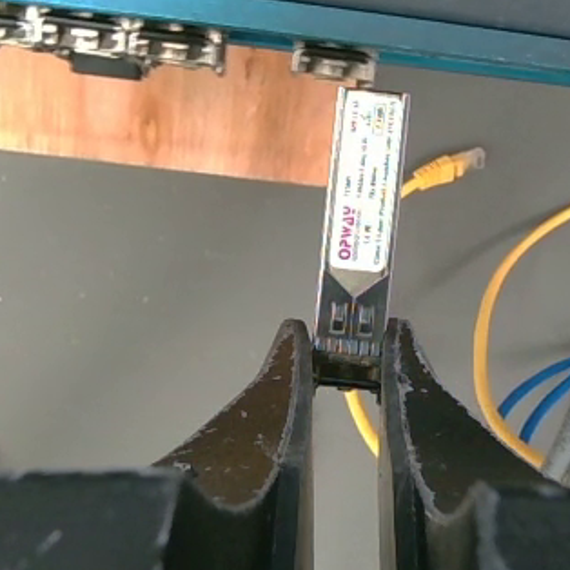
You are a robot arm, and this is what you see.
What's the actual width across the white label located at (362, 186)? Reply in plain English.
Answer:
To fit around the white label located at (362, 186), the fingers should spread 0.4 in.
